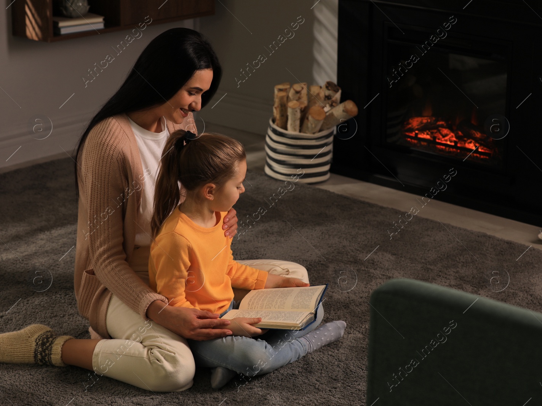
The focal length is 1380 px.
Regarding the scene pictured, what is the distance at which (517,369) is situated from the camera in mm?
1815

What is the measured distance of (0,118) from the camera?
6.60 m

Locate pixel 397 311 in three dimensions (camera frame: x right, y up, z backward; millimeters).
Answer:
(180, -154, -1963)

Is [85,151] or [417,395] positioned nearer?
[417,395]

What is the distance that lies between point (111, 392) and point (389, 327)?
141 cm

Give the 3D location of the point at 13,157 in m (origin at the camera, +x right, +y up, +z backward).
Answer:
(-1.26, 0.22, -6.77)

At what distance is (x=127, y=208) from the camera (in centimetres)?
323

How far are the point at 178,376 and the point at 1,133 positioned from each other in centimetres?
370

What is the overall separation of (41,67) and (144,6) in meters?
0.63

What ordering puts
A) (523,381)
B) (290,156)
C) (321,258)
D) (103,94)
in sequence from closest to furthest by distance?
(523,381)
(321,258)
(290,156)
(103,94)

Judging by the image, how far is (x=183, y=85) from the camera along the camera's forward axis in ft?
10.4

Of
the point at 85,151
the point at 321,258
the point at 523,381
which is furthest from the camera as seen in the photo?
the point at 321,258

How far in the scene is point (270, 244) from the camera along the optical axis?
16.5ft

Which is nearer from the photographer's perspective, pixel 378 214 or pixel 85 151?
pixel 85 151

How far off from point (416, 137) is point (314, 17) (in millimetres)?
1013

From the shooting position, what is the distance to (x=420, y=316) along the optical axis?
1935 mm

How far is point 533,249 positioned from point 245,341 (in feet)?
6.38

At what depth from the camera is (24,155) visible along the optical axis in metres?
6.88

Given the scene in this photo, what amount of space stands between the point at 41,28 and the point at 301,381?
3363mm

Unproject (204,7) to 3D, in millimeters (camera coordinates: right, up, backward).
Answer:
(-365, 1077, -7605)

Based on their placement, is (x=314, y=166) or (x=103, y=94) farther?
(x=103, y=94)

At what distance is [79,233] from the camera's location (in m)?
3.42

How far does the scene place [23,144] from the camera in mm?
6833
